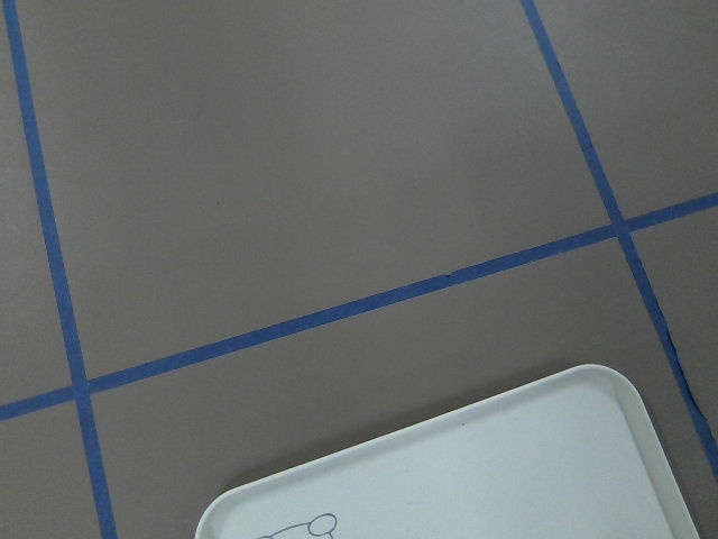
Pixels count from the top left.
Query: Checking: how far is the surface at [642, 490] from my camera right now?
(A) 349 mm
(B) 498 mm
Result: (A)
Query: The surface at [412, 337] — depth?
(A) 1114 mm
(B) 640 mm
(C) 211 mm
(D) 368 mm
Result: (D)
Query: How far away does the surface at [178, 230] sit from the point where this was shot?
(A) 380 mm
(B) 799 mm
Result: (A)
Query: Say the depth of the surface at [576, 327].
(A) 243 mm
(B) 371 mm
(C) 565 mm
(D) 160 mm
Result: (B)
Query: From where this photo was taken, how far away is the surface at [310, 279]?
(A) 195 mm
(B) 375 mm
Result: (B)
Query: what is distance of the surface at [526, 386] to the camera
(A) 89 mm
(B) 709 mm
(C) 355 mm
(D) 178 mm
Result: (C)
